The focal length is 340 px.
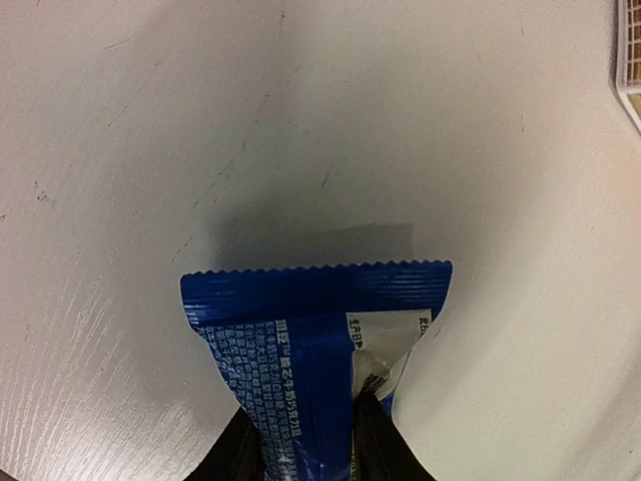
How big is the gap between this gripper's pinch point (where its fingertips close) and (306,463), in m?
0.019

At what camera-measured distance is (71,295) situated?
7.9cm

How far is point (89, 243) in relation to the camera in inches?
3.08

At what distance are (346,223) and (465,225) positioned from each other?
4.0cm

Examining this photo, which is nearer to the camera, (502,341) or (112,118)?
(112,118)

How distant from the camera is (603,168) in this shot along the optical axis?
0.372 ft

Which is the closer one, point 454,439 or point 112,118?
point 112,118

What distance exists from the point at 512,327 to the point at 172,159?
13.0 centimetres

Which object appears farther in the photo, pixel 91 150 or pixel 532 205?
pixel 532 205

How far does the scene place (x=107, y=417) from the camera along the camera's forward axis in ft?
0.285

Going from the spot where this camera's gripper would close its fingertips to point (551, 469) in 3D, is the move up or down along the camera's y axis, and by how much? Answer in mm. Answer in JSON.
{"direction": "down", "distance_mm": 107}

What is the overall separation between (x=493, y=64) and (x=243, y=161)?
0.288 ft

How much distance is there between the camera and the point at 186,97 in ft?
0.255

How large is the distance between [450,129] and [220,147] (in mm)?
67

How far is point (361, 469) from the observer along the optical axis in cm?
7.6

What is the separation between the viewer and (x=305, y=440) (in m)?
0.075

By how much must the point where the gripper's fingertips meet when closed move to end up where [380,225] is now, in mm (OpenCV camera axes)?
(20, -55, 1)

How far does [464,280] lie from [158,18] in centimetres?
12.0

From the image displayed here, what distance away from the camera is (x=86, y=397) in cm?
8.4

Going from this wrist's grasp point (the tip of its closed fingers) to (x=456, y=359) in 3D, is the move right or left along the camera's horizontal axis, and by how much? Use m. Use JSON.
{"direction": "right", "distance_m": 0.052}

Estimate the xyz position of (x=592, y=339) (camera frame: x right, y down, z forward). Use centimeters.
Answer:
(14.9, 5.5, 13.2)

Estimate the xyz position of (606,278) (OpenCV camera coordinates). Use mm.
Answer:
(149, 22, 126)

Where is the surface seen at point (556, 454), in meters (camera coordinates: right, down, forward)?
(0.160, 0.143, 0.149)

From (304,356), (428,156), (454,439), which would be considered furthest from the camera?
(454,439)

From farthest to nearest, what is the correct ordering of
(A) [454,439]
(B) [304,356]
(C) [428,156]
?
1. (A) [454,439]
2. (C) [428,156]
3. (B) [304,356]

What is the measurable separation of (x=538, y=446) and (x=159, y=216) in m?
0.219

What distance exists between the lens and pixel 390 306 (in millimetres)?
80
